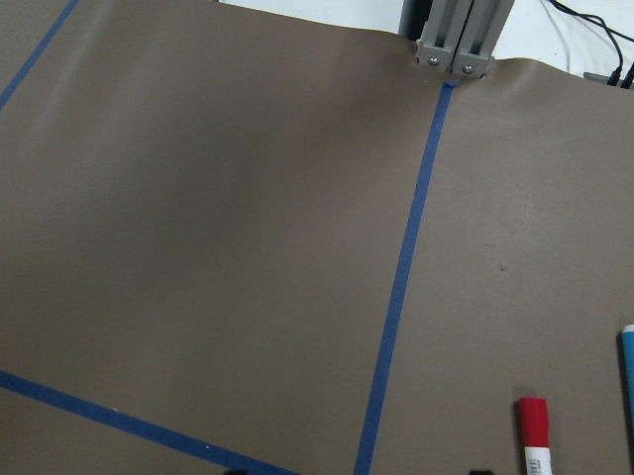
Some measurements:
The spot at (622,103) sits 0.420 metres from the camera.
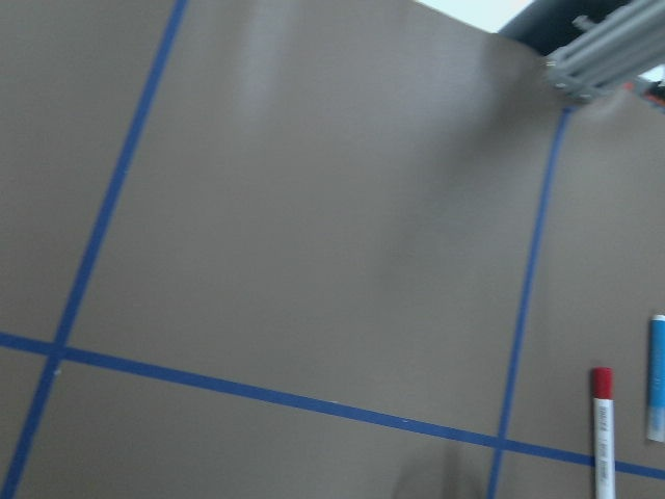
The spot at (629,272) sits 0.528 metres from the camera.
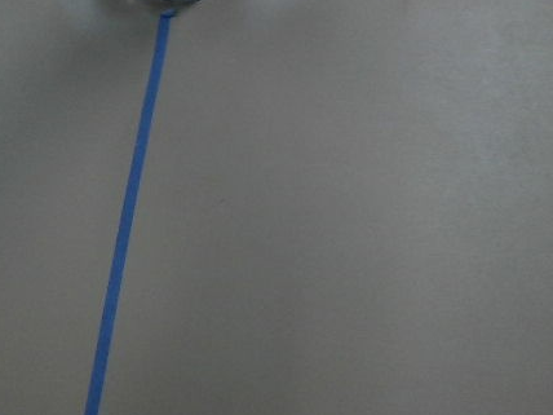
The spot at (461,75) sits 0.479 metres from the camera.
